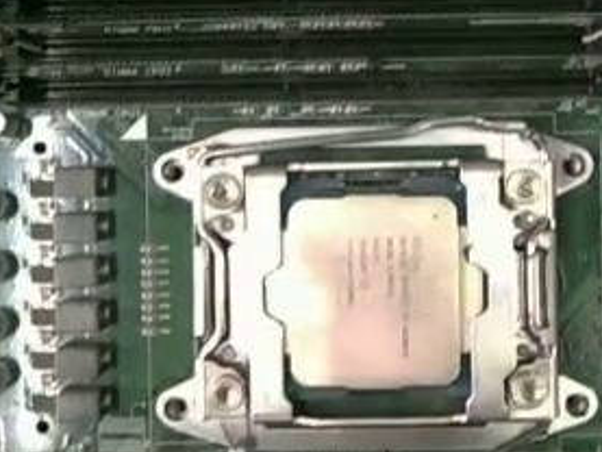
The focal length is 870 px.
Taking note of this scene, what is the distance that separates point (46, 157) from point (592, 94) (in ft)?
0.42

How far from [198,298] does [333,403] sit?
0.129ft

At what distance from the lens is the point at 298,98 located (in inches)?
7.92

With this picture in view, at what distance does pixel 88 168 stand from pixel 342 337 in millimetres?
70

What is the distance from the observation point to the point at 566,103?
0.653 ft

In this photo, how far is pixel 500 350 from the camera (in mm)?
195

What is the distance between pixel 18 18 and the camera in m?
0.20

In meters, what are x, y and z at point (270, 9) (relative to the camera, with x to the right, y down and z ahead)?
(-0.007, -0.050, 0.199)

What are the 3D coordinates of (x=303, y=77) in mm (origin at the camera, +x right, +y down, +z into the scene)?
(1, -35, 200)

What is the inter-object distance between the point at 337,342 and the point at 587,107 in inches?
3.15

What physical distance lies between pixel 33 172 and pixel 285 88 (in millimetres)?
63

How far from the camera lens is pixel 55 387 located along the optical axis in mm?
207

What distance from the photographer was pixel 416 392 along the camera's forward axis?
0.20m

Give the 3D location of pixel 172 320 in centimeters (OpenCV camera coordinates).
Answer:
(-3.0, 2.2, 20.6)

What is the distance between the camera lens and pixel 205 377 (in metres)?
0.20

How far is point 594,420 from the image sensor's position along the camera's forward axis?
0.20 metres

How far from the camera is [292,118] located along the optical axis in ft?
0.66

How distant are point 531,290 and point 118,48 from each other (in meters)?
0.11
